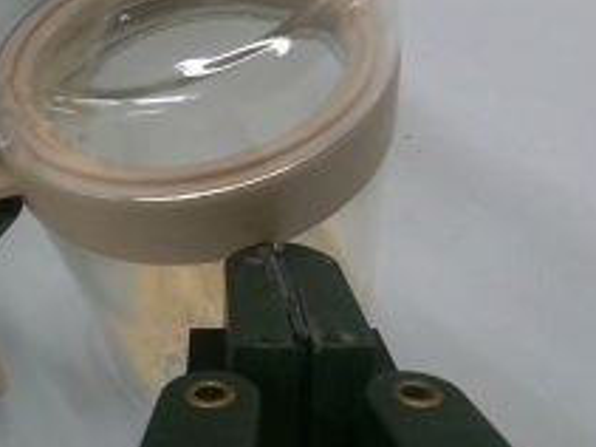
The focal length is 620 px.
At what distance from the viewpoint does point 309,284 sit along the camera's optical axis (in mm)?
92

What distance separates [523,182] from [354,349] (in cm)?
15.9

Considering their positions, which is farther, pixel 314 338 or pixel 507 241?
pixel 507 241

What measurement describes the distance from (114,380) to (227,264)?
99 millimetres

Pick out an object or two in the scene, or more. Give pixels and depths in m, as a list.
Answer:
- beige collar (196,219): 0.097 m

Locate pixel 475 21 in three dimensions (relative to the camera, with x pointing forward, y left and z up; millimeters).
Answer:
(277, -74, 85)

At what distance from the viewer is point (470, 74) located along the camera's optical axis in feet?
0.83

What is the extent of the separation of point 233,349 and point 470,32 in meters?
0.23

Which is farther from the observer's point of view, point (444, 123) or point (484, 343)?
point (444, 123)

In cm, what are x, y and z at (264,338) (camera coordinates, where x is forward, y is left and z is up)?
(7.8, 0.4, -1.5)

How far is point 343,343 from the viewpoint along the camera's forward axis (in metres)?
0.08

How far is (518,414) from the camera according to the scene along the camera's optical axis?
165 millimetres

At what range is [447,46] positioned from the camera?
0.27 meters

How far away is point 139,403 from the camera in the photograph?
0.17 meters

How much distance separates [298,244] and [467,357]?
0.09 metres

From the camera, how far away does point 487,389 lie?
0.17m

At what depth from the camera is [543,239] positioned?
0.20m

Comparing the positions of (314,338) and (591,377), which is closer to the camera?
(314,338)
